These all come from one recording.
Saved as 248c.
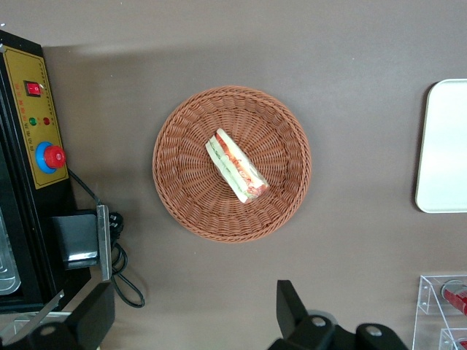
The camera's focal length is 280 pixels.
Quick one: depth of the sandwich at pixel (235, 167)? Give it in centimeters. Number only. 47.9
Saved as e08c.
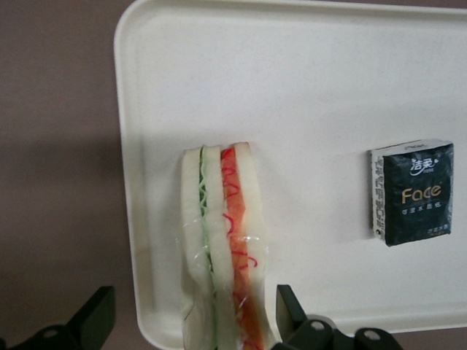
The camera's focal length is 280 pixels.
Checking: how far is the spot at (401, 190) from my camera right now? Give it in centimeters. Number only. 21.1
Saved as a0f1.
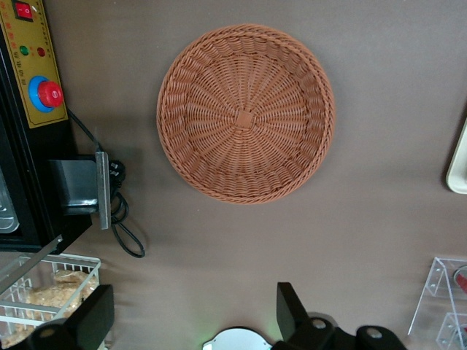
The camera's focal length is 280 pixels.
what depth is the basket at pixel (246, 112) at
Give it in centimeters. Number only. 49.4
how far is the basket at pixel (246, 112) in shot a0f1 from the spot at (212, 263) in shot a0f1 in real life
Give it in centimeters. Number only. 34.8
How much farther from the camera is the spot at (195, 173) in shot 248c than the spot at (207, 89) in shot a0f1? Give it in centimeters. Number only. 7.7
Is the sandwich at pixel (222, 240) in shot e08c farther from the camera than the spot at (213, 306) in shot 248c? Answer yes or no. no
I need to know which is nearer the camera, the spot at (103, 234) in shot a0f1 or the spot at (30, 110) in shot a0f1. spot at (30, 110) in shot a0f1
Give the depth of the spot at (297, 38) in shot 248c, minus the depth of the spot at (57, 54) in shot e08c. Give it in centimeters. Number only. 34.0
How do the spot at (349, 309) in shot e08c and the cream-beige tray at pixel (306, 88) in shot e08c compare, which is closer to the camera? cream-beige tray at pixel (306, 88) in shot e08c
